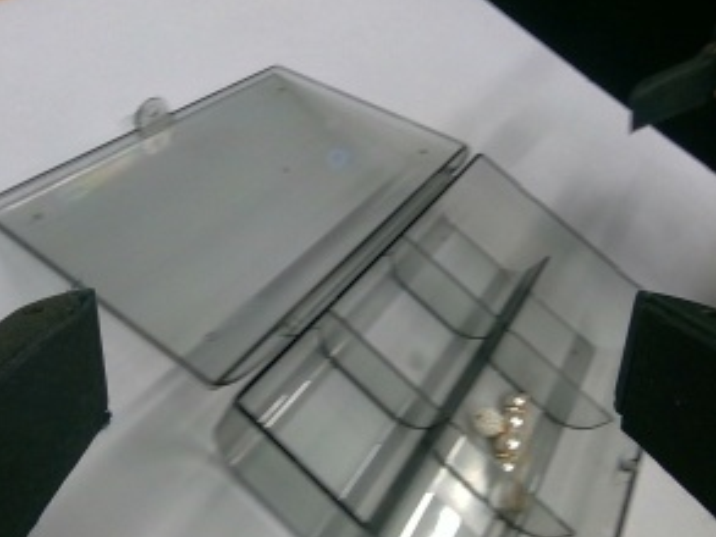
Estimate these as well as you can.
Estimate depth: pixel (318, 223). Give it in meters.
0.262 meters
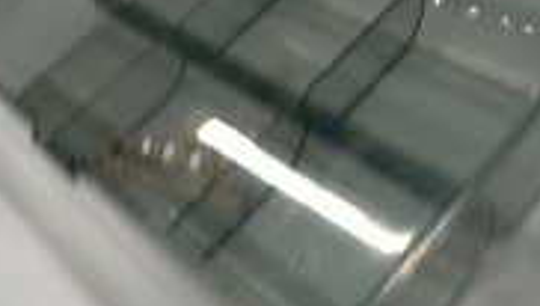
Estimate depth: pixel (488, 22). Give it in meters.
0.211 meters
